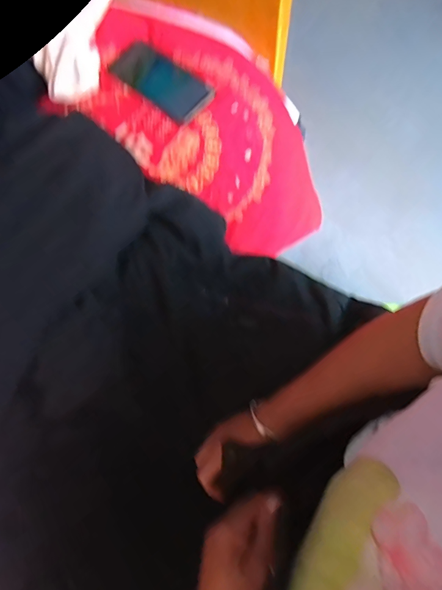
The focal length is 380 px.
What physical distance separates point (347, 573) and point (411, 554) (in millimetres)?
40

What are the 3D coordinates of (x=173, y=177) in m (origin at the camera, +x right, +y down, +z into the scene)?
(-0.063, -0.154, 0.500)

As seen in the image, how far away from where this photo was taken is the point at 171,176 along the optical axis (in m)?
0.499

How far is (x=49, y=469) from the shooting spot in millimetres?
397

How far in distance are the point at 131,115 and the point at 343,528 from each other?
1.723 ft

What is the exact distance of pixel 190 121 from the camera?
51.2cm

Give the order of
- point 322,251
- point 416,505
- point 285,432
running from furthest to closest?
point 322,251, point 285,432, point 416,505

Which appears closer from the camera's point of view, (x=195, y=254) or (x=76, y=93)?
(x=195, y=254)

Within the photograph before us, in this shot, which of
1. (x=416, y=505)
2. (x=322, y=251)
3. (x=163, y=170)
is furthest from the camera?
(x=322, y=251)

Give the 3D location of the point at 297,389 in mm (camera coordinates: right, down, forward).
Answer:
(78, 96, 388)

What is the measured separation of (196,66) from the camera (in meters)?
0.533

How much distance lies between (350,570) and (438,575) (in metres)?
0.050

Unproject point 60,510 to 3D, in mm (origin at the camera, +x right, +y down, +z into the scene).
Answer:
(-168, 225, 396)

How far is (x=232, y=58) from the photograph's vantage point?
527 millimetres

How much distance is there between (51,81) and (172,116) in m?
0.181

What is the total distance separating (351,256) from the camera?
3.302 feet

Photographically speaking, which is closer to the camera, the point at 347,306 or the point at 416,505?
the point at 416,505

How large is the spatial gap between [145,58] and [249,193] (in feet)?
0.800

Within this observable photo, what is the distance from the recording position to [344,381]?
0.369 metres

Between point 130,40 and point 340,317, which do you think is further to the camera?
point 130,40

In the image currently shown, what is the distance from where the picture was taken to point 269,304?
473 mm

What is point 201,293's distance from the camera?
458mm

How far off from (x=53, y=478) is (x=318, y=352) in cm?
32.6
